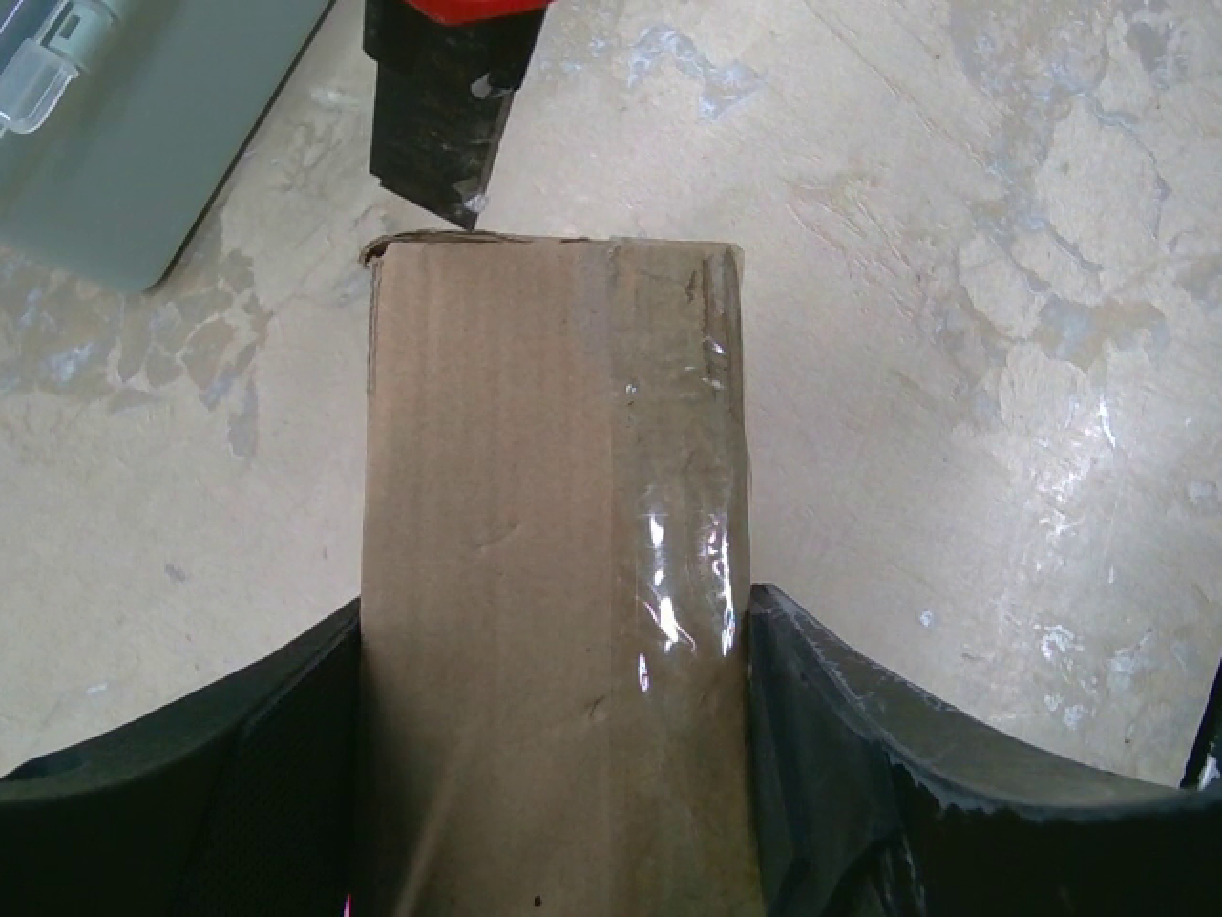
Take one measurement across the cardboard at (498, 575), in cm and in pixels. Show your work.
Real size ≈ 5.8 cm
Edges: (363, 575), (747, 575)
Size in pixels = 747 − 363 = 384 px
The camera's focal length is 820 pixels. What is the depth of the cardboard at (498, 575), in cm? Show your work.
Distance = focal length × real size / size in pixels = 820 × 5.8 / 384 = 12.4 cm
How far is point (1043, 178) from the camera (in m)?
0.321
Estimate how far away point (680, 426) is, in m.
0.126
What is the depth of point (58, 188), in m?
0.274
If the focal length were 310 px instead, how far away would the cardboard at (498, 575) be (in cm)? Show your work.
Distance = focal length × real size / size in pixels = 310 × 5.8 / 384 = 4.7 cm
